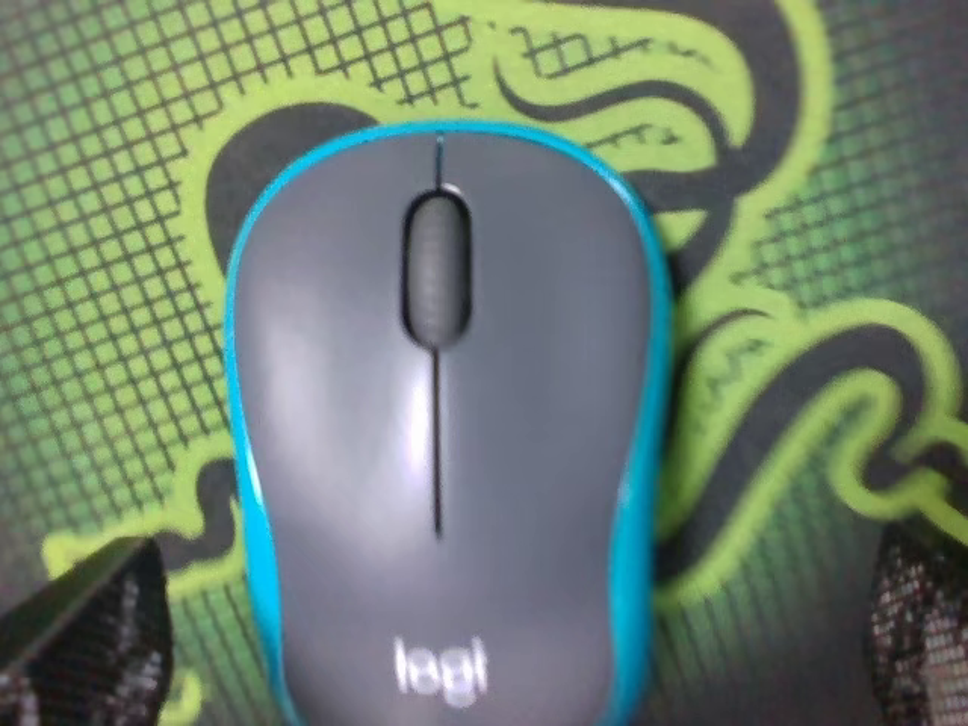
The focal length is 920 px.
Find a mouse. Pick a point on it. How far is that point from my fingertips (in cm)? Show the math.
Where the fingertips would meet: pixel (506, 594), depth ≈ 12.0 cm
Mouse: pixel (448, 301), depth ≈ 11.4 cm
Ahead = object depth − fingertip depth = 11.4 − 12.0 = -0.6 cm
Right of the fingertips ≈ -0.7 cm
Down from the fingertips ≈ -3.8 cm
Distance = √(ahead² + right² + down²) = √((-0.6)² + (-0.7)² + (-3.8)²) = 3.9 cm
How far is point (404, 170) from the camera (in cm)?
11.8
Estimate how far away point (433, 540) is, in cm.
11.2
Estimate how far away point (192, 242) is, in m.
0.13
